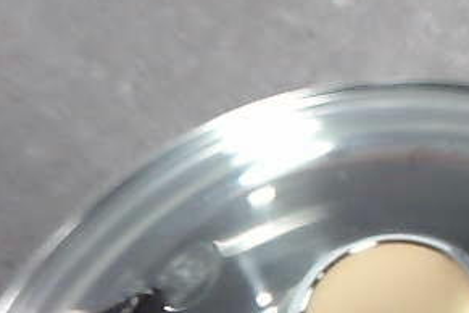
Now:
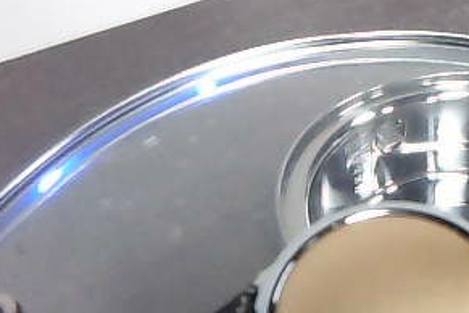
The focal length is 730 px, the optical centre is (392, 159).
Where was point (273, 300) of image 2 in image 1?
moved
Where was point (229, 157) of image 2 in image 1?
out of view
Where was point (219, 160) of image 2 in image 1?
out of view
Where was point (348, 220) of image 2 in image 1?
moved
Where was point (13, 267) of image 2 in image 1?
out of view
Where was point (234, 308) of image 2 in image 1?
on the gripper
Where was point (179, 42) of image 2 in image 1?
out of view
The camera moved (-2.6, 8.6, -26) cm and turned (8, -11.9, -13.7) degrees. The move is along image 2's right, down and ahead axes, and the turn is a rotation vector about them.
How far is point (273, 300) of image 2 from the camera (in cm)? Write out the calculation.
Match in image 1: it moved, so can't triangulate
Estimated depth ≈ 11.2 cm
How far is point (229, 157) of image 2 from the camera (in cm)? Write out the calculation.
Match in image 1: out of view, so can't triangulate
Estimated depth ≈ 20.1 cm
